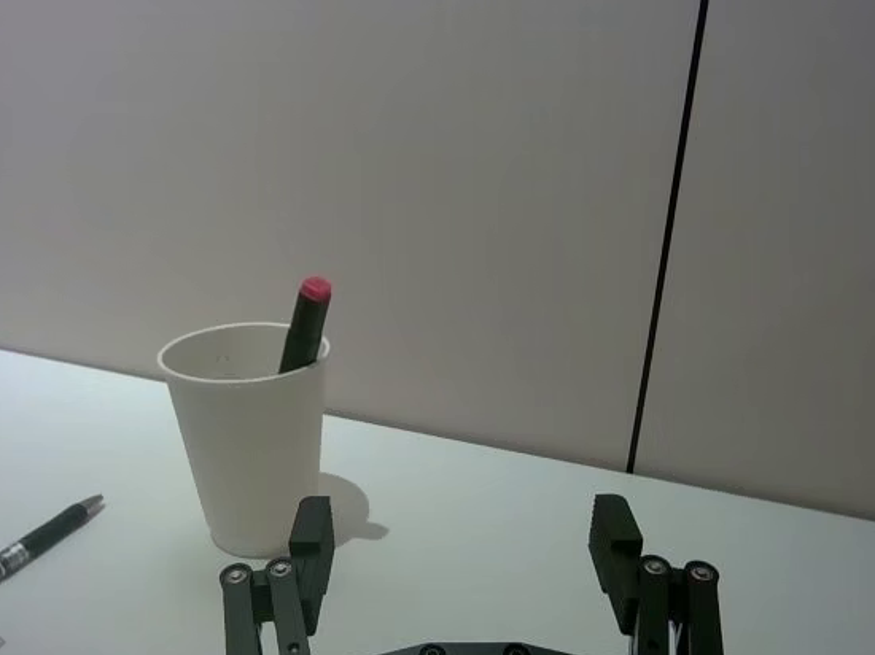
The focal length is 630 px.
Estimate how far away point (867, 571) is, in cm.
34.5
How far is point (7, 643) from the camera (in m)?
0.288
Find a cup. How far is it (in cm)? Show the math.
Location: (248, 417)
Edges: (183, 440), (320, 440)
Span in the image = 320 - 183 = 137 px
Actual span ≈ 6.8 cm
Distance = focal length · actual span / span in the image = 630 · 6.8 / 137 = 31.3 cm
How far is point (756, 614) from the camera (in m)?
0.315
